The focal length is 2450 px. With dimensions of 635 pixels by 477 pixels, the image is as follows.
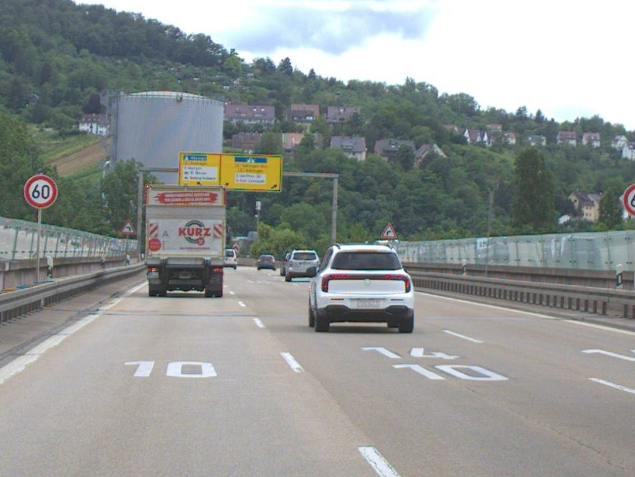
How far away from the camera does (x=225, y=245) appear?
76340 millimetres

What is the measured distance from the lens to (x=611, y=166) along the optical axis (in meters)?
54.9

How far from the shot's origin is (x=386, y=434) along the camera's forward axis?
20.6 m

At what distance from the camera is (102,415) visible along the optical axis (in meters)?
22.9

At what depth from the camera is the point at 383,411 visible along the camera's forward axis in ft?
79.0

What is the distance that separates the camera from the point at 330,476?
1681cm

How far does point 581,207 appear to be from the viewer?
5489 centimetres

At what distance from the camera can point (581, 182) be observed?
54.9m

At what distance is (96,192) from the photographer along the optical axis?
5500 centimetres
